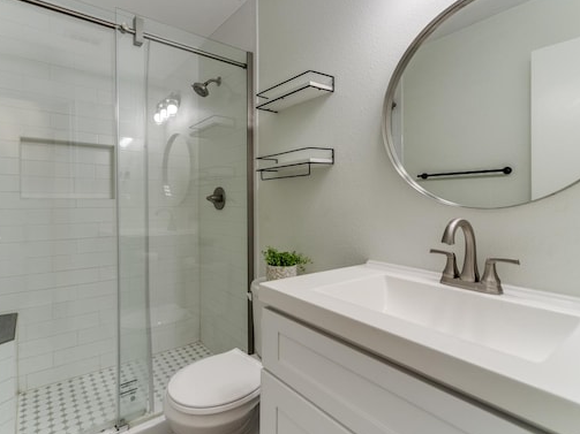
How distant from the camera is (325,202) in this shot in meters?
1.48

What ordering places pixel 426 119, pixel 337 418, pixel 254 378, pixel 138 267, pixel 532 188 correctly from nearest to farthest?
pixel 337 418 → pixel 532 188 → pixel 426 119 → pixel 254 378 → pixel 138 267

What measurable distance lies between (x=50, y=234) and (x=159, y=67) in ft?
4.14

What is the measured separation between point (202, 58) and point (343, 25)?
3.19 feet

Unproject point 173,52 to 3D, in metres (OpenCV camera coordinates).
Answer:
(-0.72, -1.01, 1.75)

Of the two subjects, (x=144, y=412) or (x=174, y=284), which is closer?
(x=144, y=412)

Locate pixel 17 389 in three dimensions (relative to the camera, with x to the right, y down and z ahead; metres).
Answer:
(-1.61, 1.02, 1.68)

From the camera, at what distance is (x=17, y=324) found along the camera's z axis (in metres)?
1.68

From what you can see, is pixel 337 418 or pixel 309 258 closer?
pixel 337 418

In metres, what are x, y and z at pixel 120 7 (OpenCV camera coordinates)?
(-1.14, -1.41, 1.88)

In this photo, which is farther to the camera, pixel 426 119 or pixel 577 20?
pixel 426 119

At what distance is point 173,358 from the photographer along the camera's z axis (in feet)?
6.51

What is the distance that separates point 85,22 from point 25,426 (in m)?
2.18

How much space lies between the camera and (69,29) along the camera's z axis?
5.72 feet

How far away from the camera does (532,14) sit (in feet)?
2.97

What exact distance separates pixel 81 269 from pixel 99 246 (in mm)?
183

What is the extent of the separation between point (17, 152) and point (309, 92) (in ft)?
5.75

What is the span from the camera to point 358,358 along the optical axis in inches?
26.9

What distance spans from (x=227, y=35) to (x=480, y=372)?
2343 mm

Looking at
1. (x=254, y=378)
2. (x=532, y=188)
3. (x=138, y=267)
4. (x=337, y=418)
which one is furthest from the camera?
(x=138, y=267)

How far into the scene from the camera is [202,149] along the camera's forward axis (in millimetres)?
1977

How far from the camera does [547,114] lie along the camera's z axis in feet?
2.96

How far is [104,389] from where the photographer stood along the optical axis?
5.82 feet
